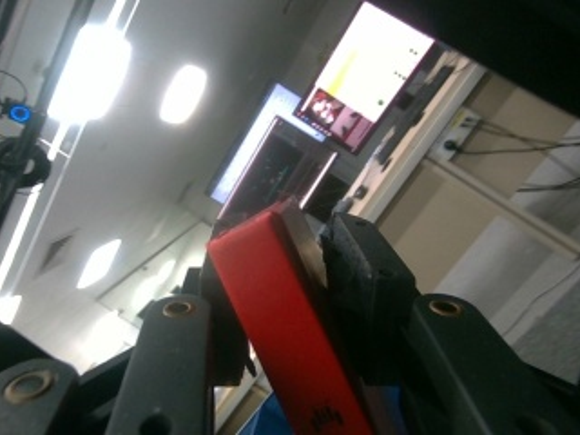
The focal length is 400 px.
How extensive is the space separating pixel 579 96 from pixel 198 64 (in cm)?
321.4

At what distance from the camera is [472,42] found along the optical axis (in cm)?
107.7

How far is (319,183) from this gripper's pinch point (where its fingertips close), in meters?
1.831

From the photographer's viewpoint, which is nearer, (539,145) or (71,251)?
(539,145)

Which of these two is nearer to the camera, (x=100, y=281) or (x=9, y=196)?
(x=9, y=196)

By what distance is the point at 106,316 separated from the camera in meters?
4.289

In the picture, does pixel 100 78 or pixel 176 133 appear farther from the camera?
pixel 176 133

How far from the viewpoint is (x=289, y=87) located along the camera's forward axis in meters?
4.607

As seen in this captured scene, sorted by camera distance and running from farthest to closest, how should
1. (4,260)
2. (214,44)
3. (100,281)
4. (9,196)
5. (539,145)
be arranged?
(100,281) → (214,44) → (4,260) → (9,196) → (539,145)

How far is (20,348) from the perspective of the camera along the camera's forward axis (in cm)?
139.4

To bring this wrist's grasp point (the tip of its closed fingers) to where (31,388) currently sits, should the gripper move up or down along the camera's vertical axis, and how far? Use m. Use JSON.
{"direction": "down", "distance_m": 0.017}

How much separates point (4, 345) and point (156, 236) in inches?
140.19

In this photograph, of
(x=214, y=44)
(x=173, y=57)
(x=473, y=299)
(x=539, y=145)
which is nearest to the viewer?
(x=539, y=145)

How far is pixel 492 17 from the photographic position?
103.7 centimetres

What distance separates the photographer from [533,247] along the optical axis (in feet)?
5.631

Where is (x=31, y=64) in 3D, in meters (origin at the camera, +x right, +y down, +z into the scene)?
(-1.214, -0.722, 1.736)

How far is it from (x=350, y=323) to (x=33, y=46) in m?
2.202

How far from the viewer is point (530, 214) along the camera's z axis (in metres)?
1.476

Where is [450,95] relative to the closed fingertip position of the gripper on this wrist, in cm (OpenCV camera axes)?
(53.9, -42.0, 126.9)

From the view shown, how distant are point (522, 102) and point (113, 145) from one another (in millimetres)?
2707

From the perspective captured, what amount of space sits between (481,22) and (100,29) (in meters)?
1.699

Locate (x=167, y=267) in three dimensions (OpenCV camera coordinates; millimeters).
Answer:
(-1582, 643, 4959)

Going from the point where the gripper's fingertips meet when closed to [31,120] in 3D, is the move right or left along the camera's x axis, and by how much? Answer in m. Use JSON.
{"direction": "left", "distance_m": 1.020}

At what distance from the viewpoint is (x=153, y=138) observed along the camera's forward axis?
3574 millimetres

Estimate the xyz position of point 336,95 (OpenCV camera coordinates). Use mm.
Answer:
(199, -538, 1757)

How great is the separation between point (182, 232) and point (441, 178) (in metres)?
4.064

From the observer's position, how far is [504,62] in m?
1.094
